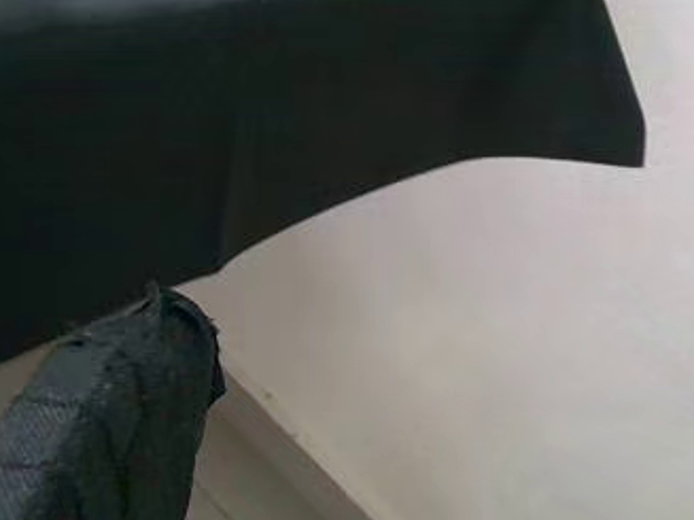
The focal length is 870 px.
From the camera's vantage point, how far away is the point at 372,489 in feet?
2.91

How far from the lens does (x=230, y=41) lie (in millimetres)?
289

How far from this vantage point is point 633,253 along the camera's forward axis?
522mm

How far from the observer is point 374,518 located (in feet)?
2.97

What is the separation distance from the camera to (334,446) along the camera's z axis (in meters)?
0.89

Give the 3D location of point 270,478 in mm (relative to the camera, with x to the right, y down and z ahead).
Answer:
(-79, 234, 952)

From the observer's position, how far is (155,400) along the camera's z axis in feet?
0.29

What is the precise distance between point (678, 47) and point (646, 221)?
0.359 ft

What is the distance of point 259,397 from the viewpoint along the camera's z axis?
0.93 m

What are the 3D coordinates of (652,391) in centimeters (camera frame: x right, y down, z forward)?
(20.6, 8.9, 56.9)

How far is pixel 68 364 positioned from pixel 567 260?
0.51 meters

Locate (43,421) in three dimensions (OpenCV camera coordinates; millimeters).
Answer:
(-25, 13, 76)

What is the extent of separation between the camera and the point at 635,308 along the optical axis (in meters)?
0.54

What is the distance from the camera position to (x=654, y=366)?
557 mm
